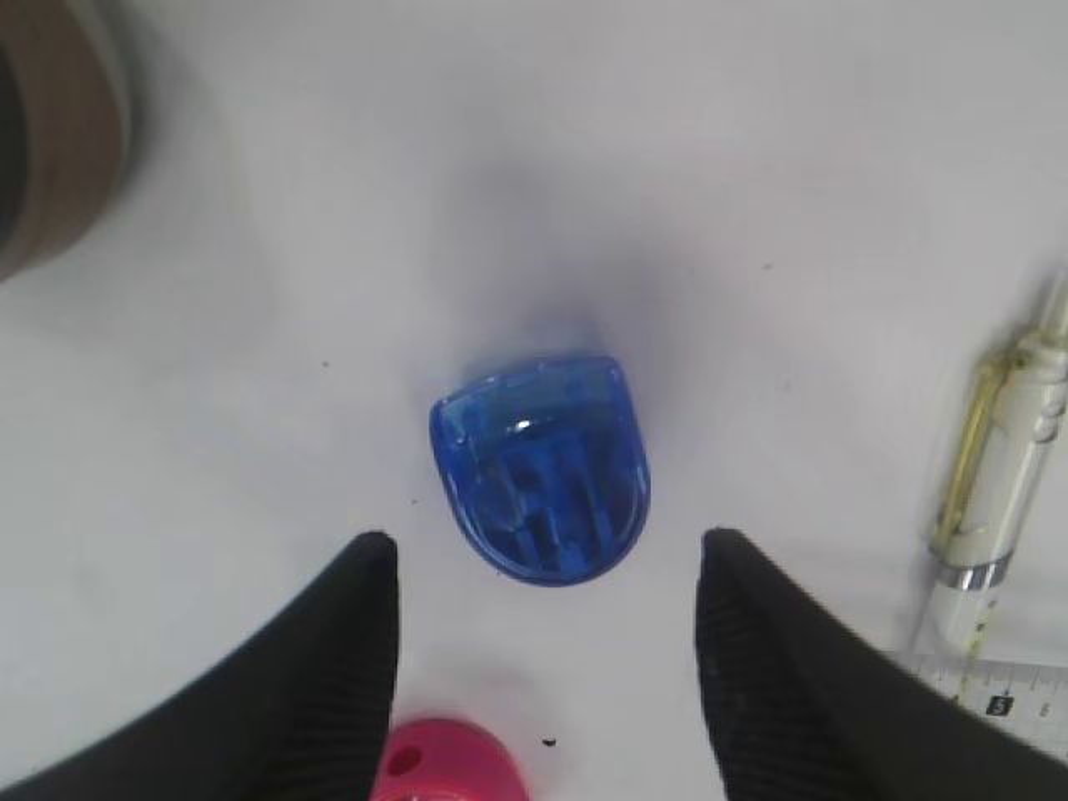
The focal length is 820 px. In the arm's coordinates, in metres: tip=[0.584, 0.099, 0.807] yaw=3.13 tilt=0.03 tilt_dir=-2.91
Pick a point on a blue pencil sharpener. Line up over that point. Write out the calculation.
Blue pencil sharpener: pixel (539, 454)
Spot straight below the gripper: (544, 500)
Gap right in the picture ~ -0.001 m
Gap up in the picture ~ 0.009 m
Picture right, in the arm's axes = (cos(yaw), sin(yaw)) = (cos(3.13), sin(3.13)) = (-1.000, 0.012)
Picture up, in the arm's axes = (-sin(yaw), cos(yaw)) = (-0.012, -1.000)
Move = gap right * picture right + gap up * picture up = -0.001 * (-1.000, 0.012) + 0.009 * (-0.012, -1.000) = (0.001, -0.009) m
New position = tip + move = (0.584, 0.099) + (0.001, -0.009) = (0.585, 0.090) m
Distance to move = sqrt(0.001**2 + (-0.009)**2) = 0.009 m
Already lined up (within 0.02 m)? 0.009 < 0.02, so yes
